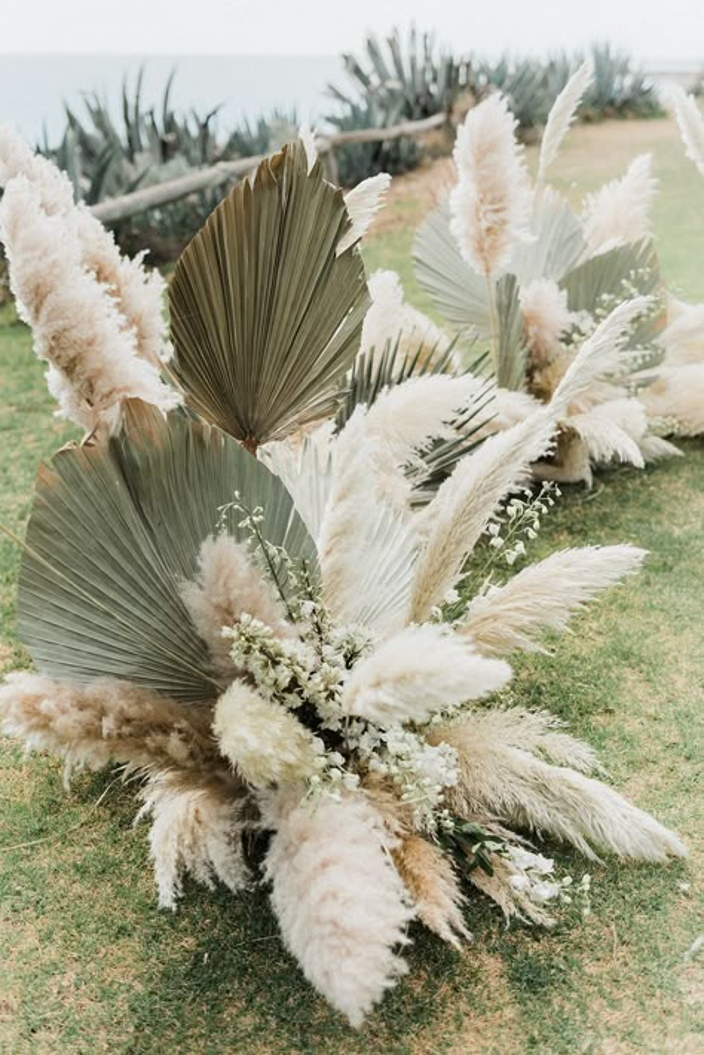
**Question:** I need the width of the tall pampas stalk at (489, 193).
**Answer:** About 0.18m

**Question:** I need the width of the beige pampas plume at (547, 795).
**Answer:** About 0.12m

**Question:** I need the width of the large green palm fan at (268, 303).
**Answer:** About 0.35m

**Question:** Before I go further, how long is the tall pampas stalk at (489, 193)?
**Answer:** About 0.58m

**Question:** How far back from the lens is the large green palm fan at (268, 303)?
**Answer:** About 3.04m

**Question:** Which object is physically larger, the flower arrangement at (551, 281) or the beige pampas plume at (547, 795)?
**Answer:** The flower arrangement

